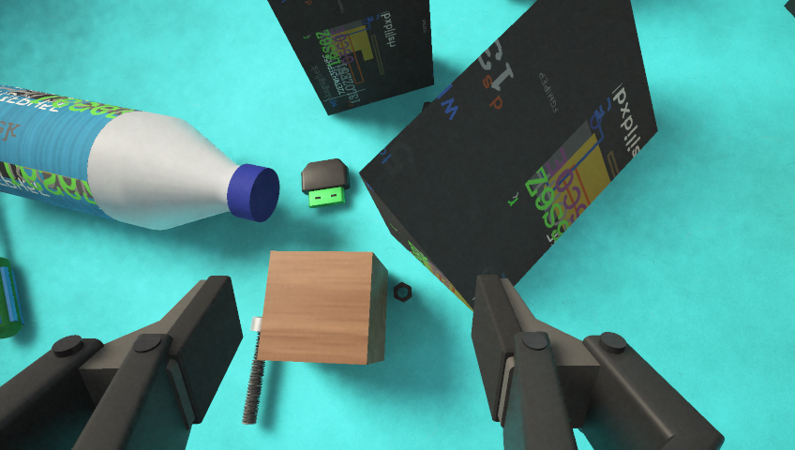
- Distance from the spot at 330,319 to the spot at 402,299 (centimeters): 5
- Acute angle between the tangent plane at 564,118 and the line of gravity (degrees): 38
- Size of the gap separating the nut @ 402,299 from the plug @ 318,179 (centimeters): 6
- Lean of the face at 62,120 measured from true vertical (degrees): 75
